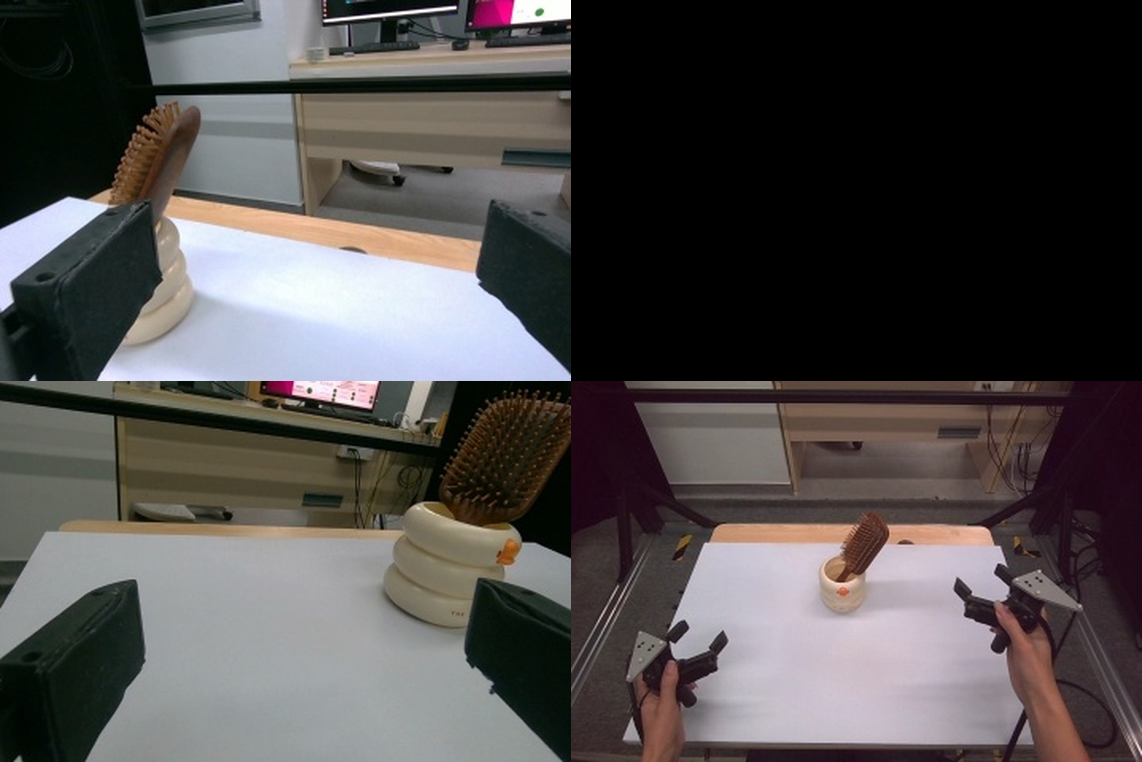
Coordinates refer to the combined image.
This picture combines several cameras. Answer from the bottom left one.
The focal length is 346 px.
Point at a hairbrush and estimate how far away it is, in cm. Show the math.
Pixel: (508, 455)
Edge pixels: (467, 432), (546, 479)
Size in the image = sqrt((546 - 467)**2 + (479 - 432)**2) = 92 px
Physical size ~ 8.4 cm
Depth = focal length * physical size / size in the image = 346 * 8.4 / 92 = 31.6 cm
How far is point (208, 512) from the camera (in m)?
2.245
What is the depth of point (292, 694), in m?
0.224
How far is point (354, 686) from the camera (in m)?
0.238
